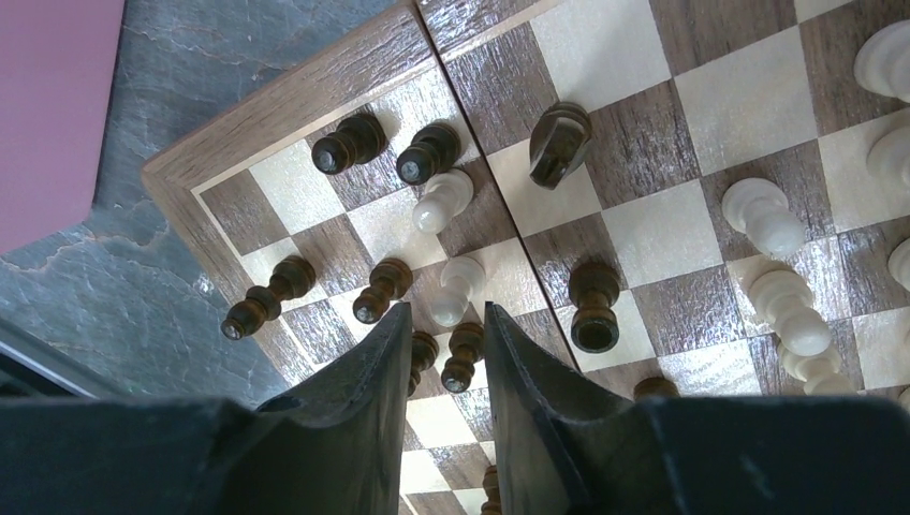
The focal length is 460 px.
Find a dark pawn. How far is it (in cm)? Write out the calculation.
Pixel: (292, 279)
Edge pixels: (227, 336), (308, 263)
Size in pixels = sqrt((308 - 227)^2 + (336 - 263)^2) = 109 px
Physical size ≈ 4.2 cm
Depth = focal length * physical size / size in pixels = 460 * 4.2 / 109 = 17.7 cm
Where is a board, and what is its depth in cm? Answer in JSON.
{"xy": [721, 97], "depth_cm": 12.6}
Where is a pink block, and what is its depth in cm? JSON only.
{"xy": [58, 34], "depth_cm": 16.7}
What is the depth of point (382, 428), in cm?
8.2
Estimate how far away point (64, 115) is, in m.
0.19
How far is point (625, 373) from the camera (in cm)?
17.6
